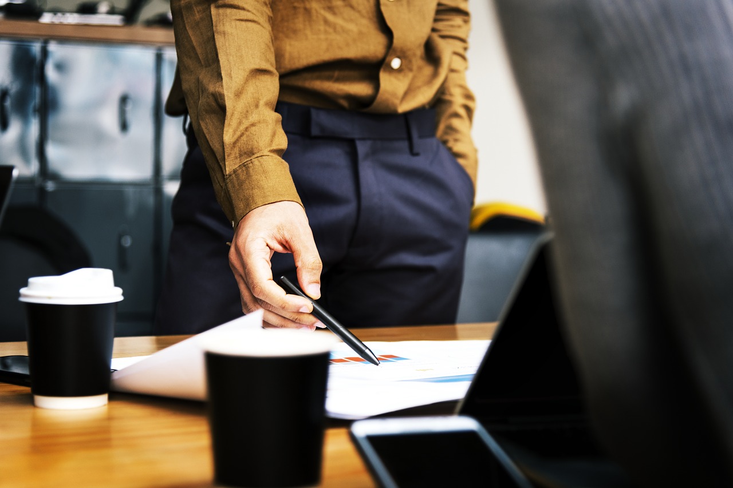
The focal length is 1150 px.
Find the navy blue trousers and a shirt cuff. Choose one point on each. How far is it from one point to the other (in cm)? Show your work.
Navy blue trousers: at (350, 219), depth ≈ 148.7 cm
Shirt cuff: at (258, 187), depth ≈ 128.9 cm
Offset in the image plane ≈ 10.6 cm
Depth offset = 148.7 - 128.9 = 19.8 cm
Straight-line distance = sqrt(offset in the image plane^2 + depth offset^2) = sqrt(10.6^2 + 19.8^2) = 22.5 cm
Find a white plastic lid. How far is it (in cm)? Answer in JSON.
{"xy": [268, 342], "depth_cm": 72.1}
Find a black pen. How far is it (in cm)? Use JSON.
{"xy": [332, 324], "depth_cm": 111.5}
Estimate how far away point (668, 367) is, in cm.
62.4
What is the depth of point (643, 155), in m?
0.609
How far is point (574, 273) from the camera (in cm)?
62.6
